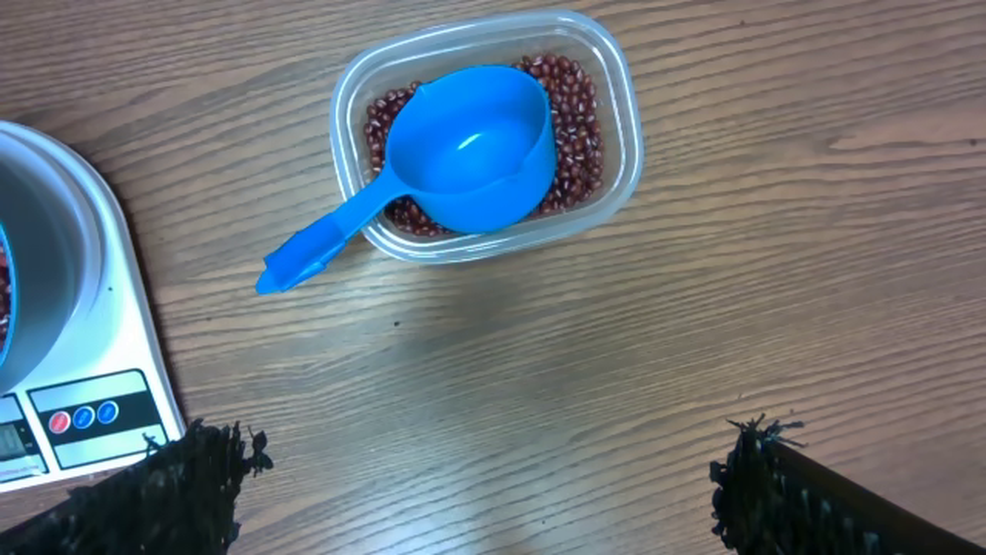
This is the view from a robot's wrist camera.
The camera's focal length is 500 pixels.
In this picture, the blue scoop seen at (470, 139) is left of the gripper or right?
left
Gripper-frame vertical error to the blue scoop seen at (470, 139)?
up 0.8 in
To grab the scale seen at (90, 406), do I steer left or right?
left
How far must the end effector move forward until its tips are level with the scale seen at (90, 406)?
6.7 in
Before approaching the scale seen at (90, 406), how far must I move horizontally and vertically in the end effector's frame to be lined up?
left 9.7 in, down 5.0 in
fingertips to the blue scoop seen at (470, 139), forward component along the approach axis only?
9.1 in
